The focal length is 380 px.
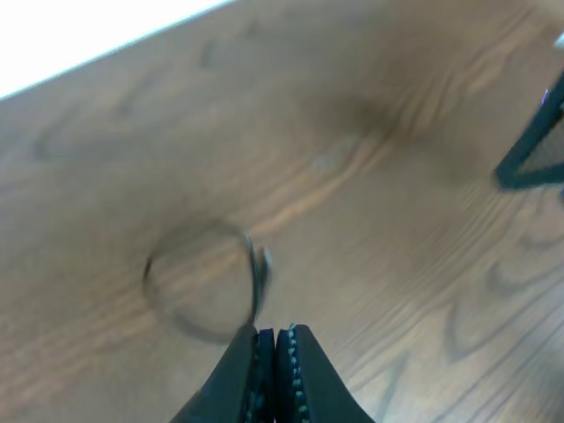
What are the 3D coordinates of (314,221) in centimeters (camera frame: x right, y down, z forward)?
(3.7, 1.1, 43.9)

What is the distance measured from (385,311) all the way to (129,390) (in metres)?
0.261

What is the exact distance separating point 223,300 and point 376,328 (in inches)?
6.29

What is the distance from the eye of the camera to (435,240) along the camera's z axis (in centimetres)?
44.7

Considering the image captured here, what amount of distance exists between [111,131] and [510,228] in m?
0.499

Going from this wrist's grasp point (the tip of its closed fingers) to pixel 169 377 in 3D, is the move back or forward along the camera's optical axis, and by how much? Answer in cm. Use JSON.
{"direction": "forward", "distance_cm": 25.6}

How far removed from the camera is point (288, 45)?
55.5cm

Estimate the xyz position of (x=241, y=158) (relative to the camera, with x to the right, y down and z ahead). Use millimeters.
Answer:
(-49, -65, 463)

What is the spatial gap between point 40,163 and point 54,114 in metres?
0.071

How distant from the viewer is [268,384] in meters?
0.081

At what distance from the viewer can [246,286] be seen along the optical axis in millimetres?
397

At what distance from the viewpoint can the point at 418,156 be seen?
1.627 ft

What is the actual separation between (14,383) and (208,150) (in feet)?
0.988

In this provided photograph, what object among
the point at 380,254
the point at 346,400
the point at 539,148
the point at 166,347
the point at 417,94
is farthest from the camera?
the point at 417,94

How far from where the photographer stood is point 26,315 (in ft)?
1.177

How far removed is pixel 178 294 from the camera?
38.5 centimetres

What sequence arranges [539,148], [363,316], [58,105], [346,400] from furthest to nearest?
[58,105] > [363,316] > [539,148] > [346,400]

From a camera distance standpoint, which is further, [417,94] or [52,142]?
[417,94]

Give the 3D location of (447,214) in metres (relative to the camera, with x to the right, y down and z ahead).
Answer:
(0.199, 0.004, 0.464)

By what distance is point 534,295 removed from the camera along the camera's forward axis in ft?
1.415

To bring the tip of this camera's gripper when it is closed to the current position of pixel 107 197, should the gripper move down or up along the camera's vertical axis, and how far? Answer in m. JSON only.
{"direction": "up", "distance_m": 0.049}

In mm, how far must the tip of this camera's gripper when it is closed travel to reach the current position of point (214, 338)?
297

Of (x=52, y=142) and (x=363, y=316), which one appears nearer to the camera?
(x=363, y=316)

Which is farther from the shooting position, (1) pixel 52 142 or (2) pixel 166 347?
(1) pixel 52 142

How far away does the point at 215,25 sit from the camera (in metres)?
0.555

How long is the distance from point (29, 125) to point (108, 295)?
0.238 meters

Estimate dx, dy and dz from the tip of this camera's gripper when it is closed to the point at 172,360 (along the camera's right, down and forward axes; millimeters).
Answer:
(-101, 107, 263)
